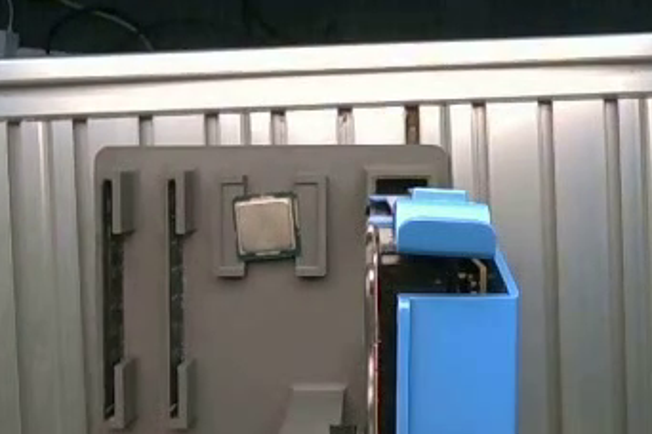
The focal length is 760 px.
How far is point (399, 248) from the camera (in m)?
0.128
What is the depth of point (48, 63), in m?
0.450
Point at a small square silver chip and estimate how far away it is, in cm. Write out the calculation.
Position in the image: (264, 217)
Edge pixels: (264, 194), (268, 257)
Size in the image = √((268 - 264)² + (257 - 194)²) = 63 px
Real size ≈ 3.6 cm
Distance = focal length × real size / size in the image = 760 × 3.6 / 63 = 43.4 cm
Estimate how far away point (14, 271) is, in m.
0.451
